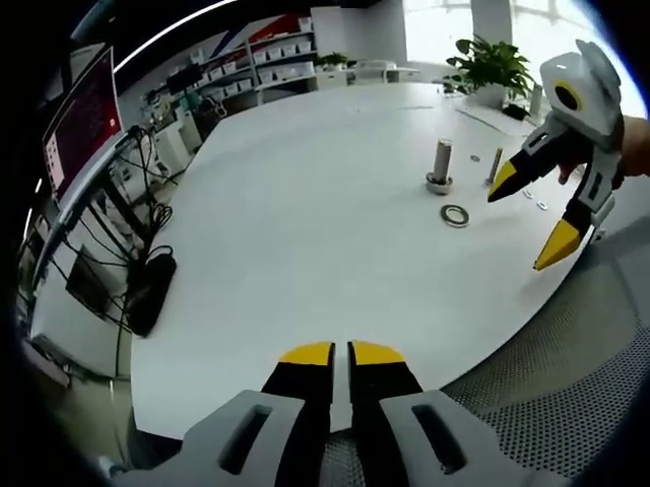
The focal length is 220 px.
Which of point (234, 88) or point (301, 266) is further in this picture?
point (234, 88)

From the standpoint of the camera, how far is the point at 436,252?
18.9 cm

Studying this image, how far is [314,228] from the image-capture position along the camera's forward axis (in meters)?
0.23

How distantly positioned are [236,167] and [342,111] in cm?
35.0

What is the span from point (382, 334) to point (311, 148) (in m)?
0.34

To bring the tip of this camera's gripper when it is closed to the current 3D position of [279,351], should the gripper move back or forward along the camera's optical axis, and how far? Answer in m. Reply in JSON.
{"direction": "forward", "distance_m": 0.025}

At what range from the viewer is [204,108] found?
301.8 centimetres

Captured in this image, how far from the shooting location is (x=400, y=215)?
0.742 ft

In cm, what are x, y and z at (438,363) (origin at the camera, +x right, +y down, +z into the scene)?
(7.4, 8.5, 12.7)

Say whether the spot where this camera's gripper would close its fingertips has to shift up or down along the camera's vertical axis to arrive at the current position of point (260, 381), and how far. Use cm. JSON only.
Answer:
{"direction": "down", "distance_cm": 5.3}

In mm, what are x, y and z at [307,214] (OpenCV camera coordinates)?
(-34, -37, 246)

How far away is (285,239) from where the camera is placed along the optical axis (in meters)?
0.22

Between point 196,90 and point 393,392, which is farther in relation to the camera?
point 196,90

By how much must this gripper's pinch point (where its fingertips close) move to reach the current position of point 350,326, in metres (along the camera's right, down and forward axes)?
(0.013, 0.011, 0.033)

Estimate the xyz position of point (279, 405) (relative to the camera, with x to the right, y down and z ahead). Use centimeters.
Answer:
(-1.9, 5.2, 5.4)

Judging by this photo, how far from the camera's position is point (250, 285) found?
0.19m

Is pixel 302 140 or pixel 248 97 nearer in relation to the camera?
pixel 302 140

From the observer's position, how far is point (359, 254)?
0.656 feet

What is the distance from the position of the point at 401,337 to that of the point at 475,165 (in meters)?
0.30

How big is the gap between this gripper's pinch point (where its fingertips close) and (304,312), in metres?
0.05

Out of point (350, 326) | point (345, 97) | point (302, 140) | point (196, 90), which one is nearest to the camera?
point (350, 326)

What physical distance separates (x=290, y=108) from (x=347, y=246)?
27.31 inches

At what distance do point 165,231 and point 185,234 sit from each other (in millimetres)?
71

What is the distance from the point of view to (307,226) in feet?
0.76

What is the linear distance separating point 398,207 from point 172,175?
3.61m

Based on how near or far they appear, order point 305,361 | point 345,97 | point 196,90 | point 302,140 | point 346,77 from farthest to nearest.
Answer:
point 196,90, point 346,77, point 345,97, point 302,140, point 305,361

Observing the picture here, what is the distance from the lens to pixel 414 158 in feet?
1.00
